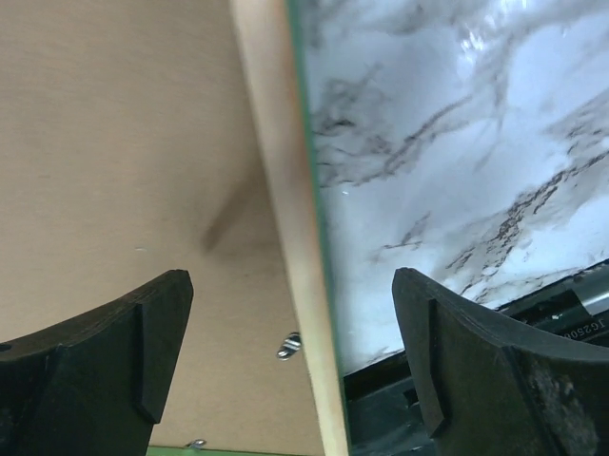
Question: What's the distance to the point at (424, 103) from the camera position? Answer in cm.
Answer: 13.2

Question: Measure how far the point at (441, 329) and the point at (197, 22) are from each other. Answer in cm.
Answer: 12.4

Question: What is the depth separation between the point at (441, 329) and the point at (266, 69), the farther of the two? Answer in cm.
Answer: 2.4

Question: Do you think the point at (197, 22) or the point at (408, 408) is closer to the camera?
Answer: point at (197, 22)

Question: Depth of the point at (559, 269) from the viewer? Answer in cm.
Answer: 16.3

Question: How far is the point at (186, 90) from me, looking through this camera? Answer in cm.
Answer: 13.9

